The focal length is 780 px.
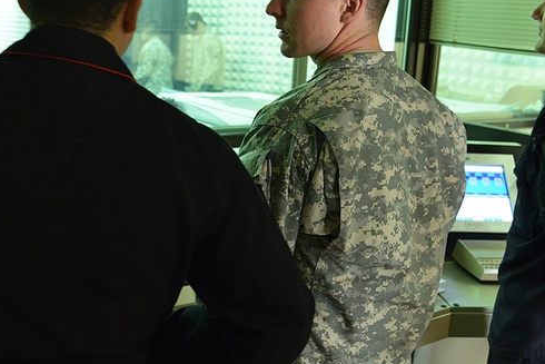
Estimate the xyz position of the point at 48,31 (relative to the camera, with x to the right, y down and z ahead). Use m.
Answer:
(-0.27, -0.18, 0.90)

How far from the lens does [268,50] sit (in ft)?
12.0

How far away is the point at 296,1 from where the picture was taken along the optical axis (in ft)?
4.51

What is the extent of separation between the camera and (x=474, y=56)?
12.1 ft

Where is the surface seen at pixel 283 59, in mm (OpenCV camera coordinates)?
(44, -568, 3659)

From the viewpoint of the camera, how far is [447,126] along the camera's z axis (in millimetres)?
1441

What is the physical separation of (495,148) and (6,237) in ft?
7.16

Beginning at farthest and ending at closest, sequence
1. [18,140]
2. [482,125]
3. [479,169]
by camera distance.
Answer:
[482,125] > [479,169] > [18,140]

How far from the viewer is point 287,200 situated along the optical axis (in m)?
1.30

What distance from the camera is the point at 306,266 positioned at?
1337 mm

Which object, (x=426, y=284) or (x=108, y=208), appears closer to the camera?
(x=108, y=208)

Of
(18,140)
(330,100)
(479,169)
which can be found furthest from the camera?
(479,169)

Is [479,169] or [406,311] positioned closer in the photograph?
[406,311]

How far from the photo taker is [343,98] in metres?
1.31

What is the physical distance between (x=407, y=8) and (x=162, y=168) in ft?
9.93

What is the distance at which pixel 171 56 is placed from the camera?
3.51 meters

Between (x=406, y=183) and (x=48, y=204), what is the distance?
0.70 m

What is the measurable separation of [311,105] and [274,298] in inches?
17.8

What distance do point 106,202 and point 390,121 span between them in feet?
2.02

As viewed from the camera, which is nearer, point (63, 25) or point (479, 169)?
point (63, 25)

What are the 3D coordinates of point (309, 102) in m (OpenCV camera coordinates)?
(0.06, -0.13, 1.32)

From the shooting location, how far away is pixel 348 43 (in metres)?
1.38

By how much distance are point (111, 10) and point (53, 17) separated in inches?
2.8
